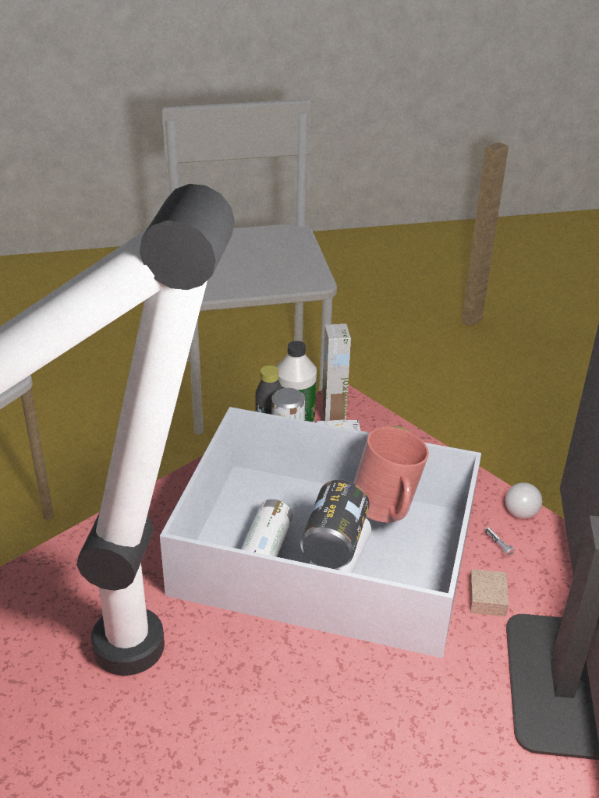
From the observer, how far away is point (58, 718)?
49.95 inches

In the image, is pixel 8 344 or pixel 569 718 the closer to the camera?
pixel 8 344

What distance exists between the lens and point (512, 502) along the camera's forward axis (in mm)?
1546

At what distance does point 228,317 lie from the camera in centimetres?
350.9

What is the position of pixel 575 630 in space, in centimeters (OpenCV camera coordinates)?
(33.6, 28.1, 121.8)

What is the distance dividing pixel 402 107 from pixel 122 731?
3.020 meters

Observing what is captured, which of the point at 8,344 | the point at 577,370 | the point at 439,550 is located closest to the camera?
the point at 8,344

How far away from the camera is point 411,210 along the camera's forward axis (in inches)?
160.14

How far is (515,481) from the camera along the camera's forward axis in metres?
2.849

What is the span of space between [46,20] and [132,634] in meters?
2.661

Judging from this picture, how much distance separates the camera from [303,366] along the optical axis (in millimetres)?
1664

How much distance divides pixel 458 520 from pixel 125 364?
1.916 m

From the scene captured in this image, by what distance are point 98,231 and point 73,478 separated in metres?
1.352

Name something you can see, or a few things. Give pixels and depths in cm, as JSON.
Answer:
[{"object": "can", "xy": [335, 524], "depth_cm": 133.6}, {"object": "bolt", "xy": [505, 548], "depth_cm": 149.8}]

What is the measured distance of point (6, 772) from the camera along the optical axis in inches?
47.50

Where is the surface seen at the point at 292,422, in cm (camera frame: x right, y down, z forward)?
(-1.2, 3.7, 156.9)

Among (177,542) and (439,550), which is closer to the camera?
(177,542)

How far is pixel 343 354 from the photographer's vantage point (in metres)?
1.649
